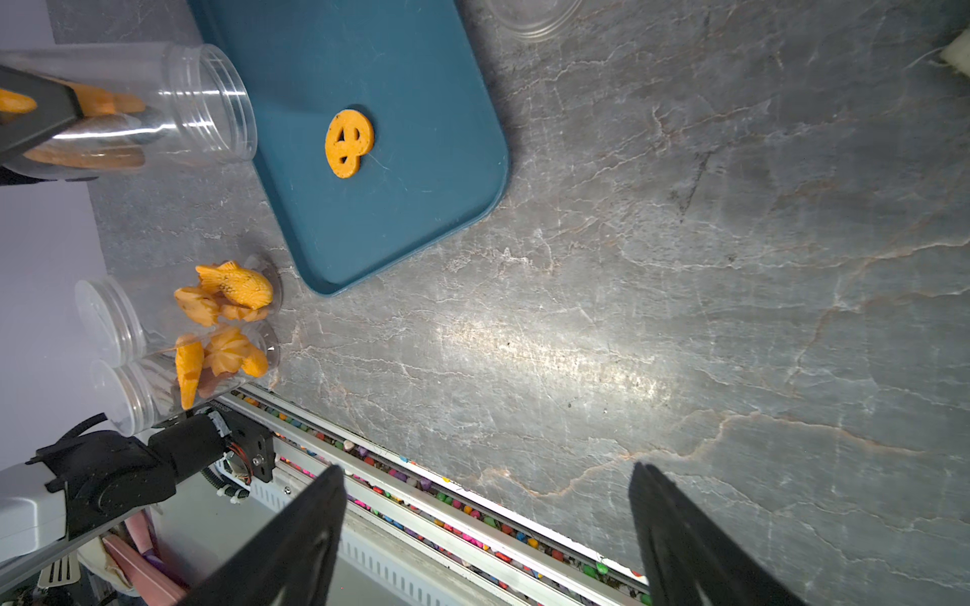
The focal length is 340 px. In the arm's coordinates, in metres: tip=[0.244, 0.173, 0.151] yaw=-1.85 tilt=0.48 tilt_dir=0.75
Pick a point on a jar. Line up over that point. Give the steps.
Jar: at (136, 320)
Spot straight below the gripper: (579, 331)
Error right in the picture: about -0.301 m
Error up in the picture: about -0.005 m, ignoring height (the point only appears above the landing spot because of the viewpoint)
Picture right, in the arm's axes = (cos(yaw), sin(yaw)) = (cos(-1.85), sin(-1.85)) = (-0.276, -0.961)
Picture up, in the arm's axes = (-sin(yaw), cos(yaw)) = (0.961, -0.276)
Move = error right * picture right + error up * picture up = -0.301 * (-0.276, -0.961) + (-0.005) * (0.961, -0.276) = (0.078, 0.291) m
Target = tip + move = (0.244, 0.173) + (0.078, 0.291) = (0.322, 0.464) m
Length of the move = sqrt(0.078^2 + 0.291^2) = 0.301 m
Lined up already (within 0.02 m)? 0.301 >= 0.02, so no
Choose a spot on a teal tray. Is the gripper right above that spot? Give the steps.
Teal tray: at (321, 57)
Spot straight below the gripper: (579, 331)
Error right in the picture: about -0.205 m
Error up in the picture: about 0.176 m
Picture right, in the arm's axes = (cos(yaw), sin(yaw)) = (cos(-1.85), sin(-1.85)) = (-0.276, -0.961)
Picture up, in the arm's axes = (-sin(yaw), cos(yaw)) = (0.961, -0.276)
Move = error right * picture right + error up * picture up = -0.205 * (-0.276, -0.961) + 0.176 * (0.961, -0.276) = (0.226, 0.148) m
Target = tip + move = (0.244, 0.173) + (0.226, 0.148) = (0.470, 0.321) m
Length of the move = sqrt(0.226^2 + 0.148^2) = 0.270 m
Lined up (within 0.02 m)? 0.270 >= 0.02, so no
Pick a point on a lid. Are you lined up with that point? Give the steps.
Lid: at (123, 392)
Spot straight below the gripper: (579, 331)
Error right in the picture: about -0.322 m
Error up in the picture: about -0.060 m
Picture right, in the arm's axes = (cos(yaw), sin(yaw)) = (cos(-1.85), sin(-1.85)) = (-0.276, -0.961)
Picture up, in the arm's axes = (-sin(yaw), cos(yaw)) = (0.961, -0.276)
Move = error right * picture right + error up * picture up = -0.322 * (-0.276, -0.961) + (-0.060) * (0.961, -0.276) = (0.031, 0.326) m
Target = tip + move = (0.244, 0.173) + (0.031, 0.326) = (0.275, 0.499) m
Length of the move = sqrt(0.031^2 + 0.326^2) = 0.327 m
Lined up (within 0.02 m)? 0.327 >= 0.02, so no
